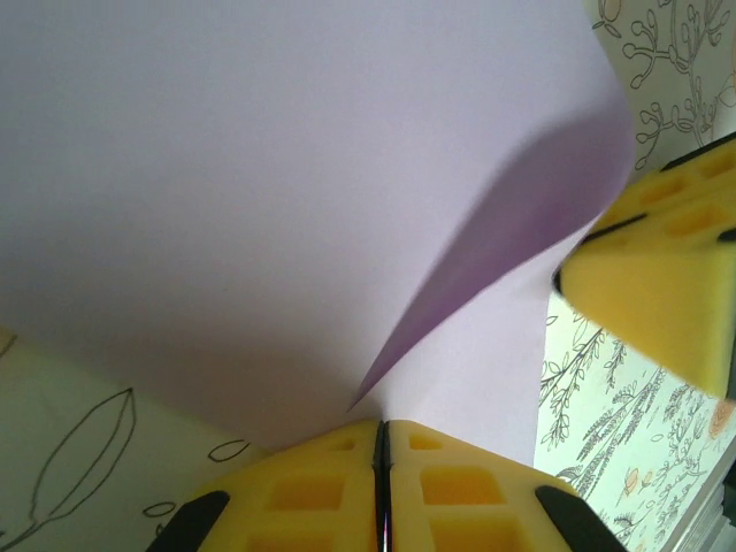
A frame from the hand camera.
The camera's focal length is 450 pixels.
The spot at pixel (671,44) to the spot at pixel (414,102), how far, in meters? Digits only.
0.089

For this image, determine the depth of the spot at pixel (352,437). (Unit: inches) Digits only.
3.2

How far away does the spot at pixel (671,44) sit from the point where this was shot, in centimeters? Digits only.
11.8

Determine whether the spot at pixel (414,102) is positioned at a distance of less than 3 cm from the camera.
No

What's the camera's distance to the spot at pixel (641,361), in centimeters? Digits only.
16.4

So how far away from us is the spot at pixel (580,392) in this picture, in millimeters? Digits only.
143

